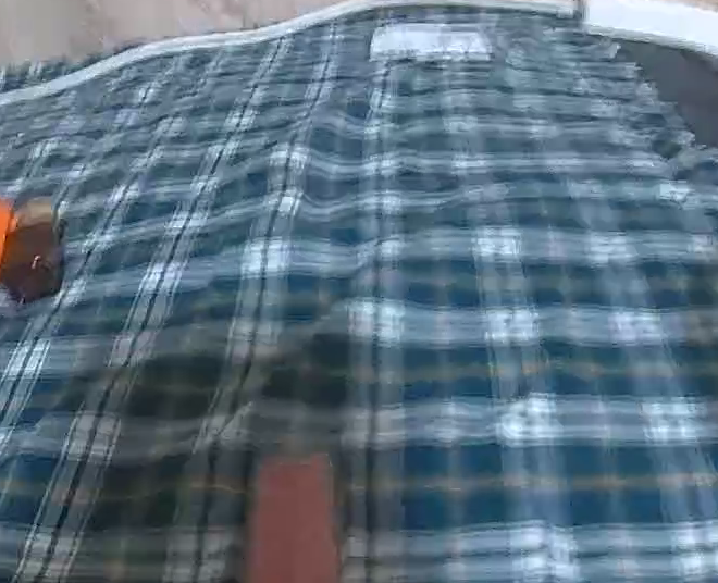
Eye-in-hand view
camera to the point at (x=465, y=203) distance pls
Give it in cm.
24.2 cm

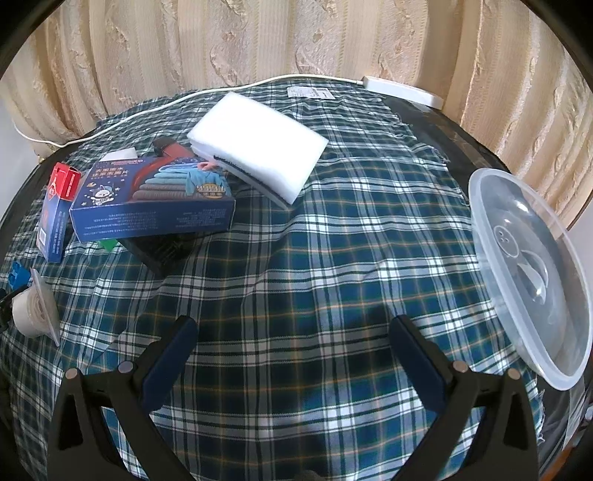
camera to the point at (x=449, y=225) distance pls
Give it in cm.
15.0 cm

